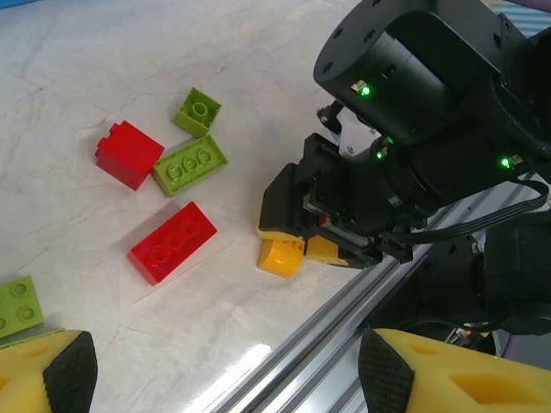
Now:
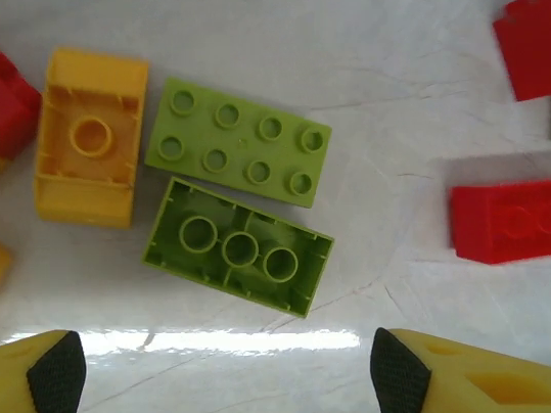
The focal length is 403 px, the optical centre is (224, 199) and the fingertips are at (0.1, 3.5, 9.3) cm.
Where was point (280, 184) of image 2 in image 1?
[16, 321]
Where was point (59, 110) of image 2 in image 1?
out of view
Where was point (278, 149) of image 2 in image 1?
[4, 305]
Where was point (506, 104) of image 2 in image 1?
[131, 195]
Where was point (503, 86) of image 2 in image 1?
[123, 188]
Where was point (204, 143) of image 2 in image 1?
out of view
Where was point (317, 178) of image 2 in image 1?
[37, 304]
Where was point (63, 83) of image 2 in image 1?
out of view
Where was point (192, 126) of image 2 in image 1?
out of view
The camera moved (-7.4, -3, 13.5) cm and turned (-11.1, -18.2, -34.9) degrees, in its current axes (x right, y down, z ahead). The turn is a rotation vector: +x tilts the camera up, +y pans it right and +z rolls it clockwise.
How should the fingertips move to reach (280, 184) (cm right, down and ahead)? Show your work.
Match in image 1: (16, 321)
Lens distortion: small
With the camera's turn undone = (16, 321) rotated by (11.1, 18.2, 34.9) degrees = (149, 148)
Parallax in x = 149 − 280 = -131 px
Pixels from centre = 149 − 224 = -75 px
Depth = (focal length × move right − pixels from centre × move ahead) ÷ parallax = (403 × (-7.4) − (-75) × 13.5) ÷ (-131) = (-2982.2 − (-1012.5)) ÷ (-131) = -1969.7 ÷ (-131) = 15.0 cm
Right of the camera = (x − centre x) × depth ÷ focal length = (280 − 224) × 15.0 ÷ 403 = 2.1 cm
Down from the camera = (y − centre y) × depth ÷ focal length = (184 − 199) × 15.0 ÷ 403 = -0.6 cm
Offset = (right, down, depth) − fingertips = (2.1, -0.6, 15.0) − (0.1, 3.5, 9.3) = (2.0, -4.1, 5.7) cm
Between the fingers? no
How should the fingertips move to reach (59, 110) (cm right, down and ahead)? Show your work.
Match in image 1: out of view, so can't triangulate
Estimated depth ≈ 13.0 cm
Right of the camera = (x − centre x) × depth ÷ focal length = (59 − 224) × 13.0 ÷ 403 = -5.3 cm
Down from the camera = (y − centre y) × depth ÷ focal length = (110 − 199) × 13.0 ÷ 403 = -2.9 cm
Offset = (right, down, depth) − fingertips = (-5.3, -2.9, 13.0) − (0.1, 3.5, 9.3) = (-5.4, -6.4, 3.7) cm
Between the fingers? no
